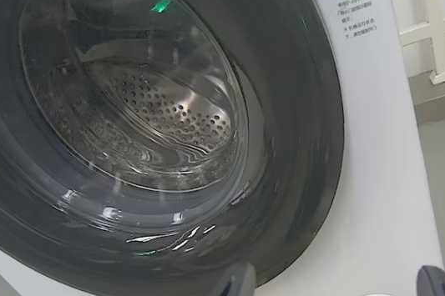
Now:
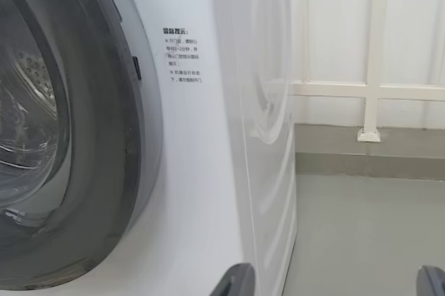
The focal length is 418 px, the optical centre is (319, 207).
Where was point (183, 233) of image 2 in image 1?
[371, 198]
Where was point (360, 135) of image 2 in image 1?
[434, 78]
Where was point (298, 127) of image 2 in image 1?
hidden
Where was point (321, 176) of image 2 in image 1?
hidden
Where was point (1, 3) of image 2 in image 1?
[146, 25]
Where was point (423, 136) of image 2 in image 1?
out of view
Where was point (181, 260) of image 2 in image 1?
[371, 226]
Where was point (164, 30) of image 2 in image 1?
out of view
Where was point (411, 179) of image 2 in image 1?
out of view
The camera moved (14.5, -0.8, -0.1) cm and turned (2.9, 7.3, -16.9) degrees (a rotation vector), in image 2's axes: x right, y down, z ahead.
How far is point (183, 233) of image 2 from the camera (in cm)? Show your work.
Same point in image 1: (371, 198)
Lens distortion: small
Without the rotation = (371, 198) rotated by (-2.9, -7.3, 16.9) degrees = (316, 227)
Shift in x = 316 - 183 = 133 px
Pixels from centre = 316 - 319 = -3 px
Depth = (focal length * move right - pixels from centre * move ahead) / shift = (418 * 14.5 - (-3) * (-0.1)) / 133 = (6061 - 0.3) / 133 = 6060.7 / 133 = 45.6 cm
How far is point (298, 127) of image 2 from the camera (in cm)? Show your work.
Same point in image 1: hidden, so can't triangulate
Depth by eye: about 132.1 cm
